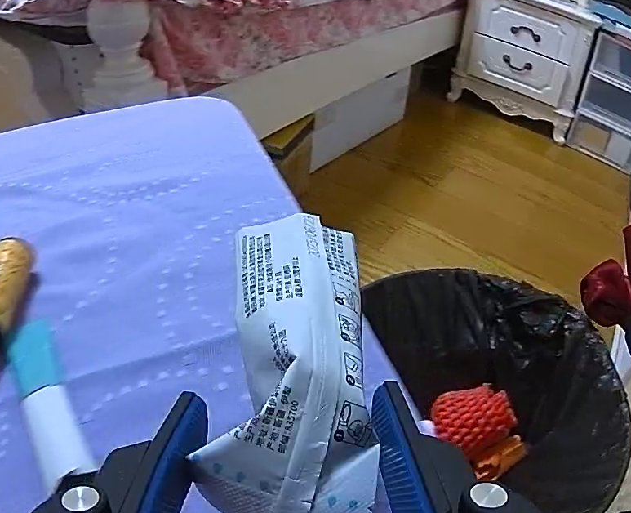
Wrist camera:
The actual distance between pixel (446,452) and pixel (11,165) is close to 13.2 inches.
Pixel (332,182) sits 56.1 inches from the camera.
From the viewpoint of this photo, pixel (434,195) is 56.5 inches away.
The distance from the camera to pixel (11,165) is 11.9 inches.
From the viewpoint of this photo, pixel (428,507) is 2.9 inches away.
The estimated depth of pixel (446,452) from the camera is 3.6 inches.
In this image, the depth of pixel (623,126) is roughly 67.1 inches.
The camera is separated from pixel (481,305) by 17.5 inches.
